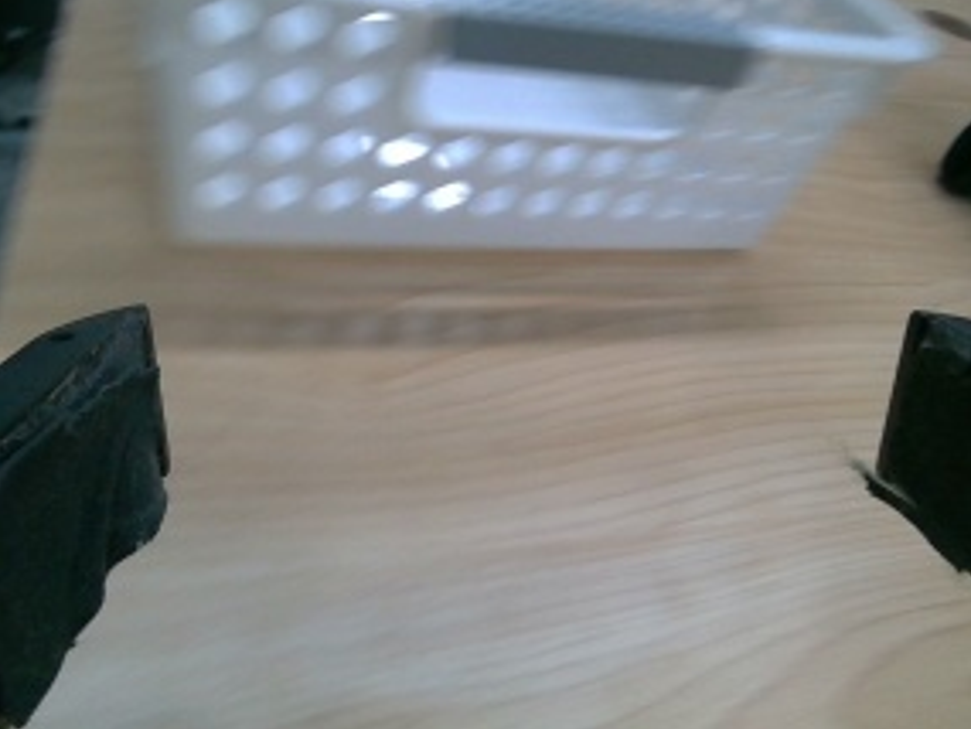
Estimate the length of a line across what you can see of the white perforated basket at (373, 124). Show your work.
Physical size ≈ 19.3 cm
Edges: (155, 81), (884, 81)
Size in pixels = 884 − 155 = 729 px
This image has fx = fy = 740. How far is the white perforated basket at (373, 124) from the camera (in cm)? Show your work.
Depth = focal length × physical size / size in pixels = 740 × 19.3 / 729 = 19.6 cm
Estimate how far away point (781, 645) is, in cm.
16.1
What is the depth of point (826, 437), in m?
0.207
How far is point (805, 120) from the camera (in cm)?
21.4
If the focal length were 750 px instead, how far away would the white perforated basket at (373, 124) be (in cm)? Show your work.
Depth = focal length × physical size / size in pixels = 750 × 19.3 / 729 = 19.9 cm
